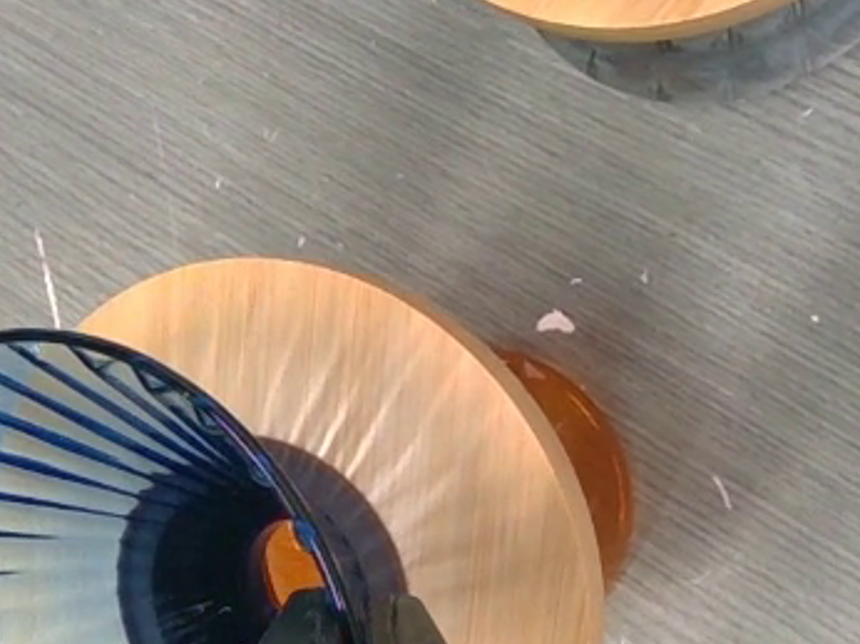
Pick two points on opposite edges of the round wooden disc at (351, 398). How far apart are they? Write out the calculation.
Actual span ~ 8.8 cm
Endpoints: (202, 263), (600, 624)
Span in the image = sqrt((600 - 202)**2 + (624 - 263)**2) = 537 px
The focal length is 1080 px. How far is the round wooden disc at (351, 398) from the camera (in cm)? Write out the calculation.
Distance from the camera = focal length * actual span / span in the image = 1080 * 8.8 / 537 = 17.7 cm
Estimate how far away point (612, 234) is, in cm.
29.1
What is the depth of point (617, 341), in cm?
29.5
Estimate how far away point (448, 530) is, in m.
0.171
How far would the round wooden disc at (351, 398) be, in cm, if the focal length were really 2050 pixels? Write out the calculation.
Distance from the camera = focal length * actual span / span in the image = 2050 * 8.8 / 537 = 33.6 cm
